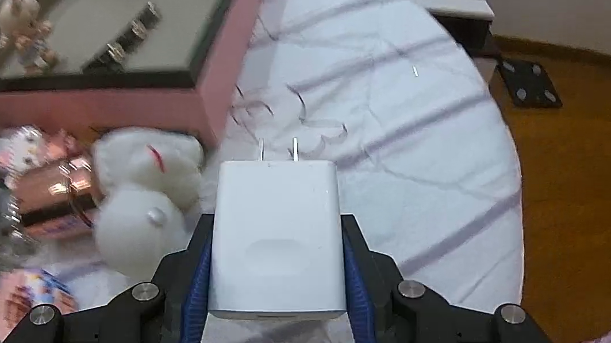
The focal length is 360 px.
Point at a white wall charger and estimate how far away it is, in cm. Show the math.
Position in the image: (279, 237)
Endpoints: (213, 229), (341, 230)
Size in pixels = √((341 − 213)² + (230 − 229)²) = 128 px
Real size ≈ 3.8 cm
Distance = focal length × real size ÷ size in pixels = 360 × 3.8 ÷ 128 = 10.7 cm
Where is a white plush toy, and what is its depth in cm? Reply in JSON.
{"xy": [144, 203], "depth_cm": 14.4}
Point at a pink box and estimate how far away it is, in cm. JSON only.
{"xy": [225, 65], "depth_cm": 21.5}
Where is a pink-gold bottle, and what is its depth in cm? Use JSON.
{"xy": [58, 197], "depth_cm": 15.6}
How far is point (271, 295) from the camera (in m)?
0.092
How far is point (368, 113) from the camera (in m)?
0.211
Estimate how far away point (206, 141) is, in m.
0.204
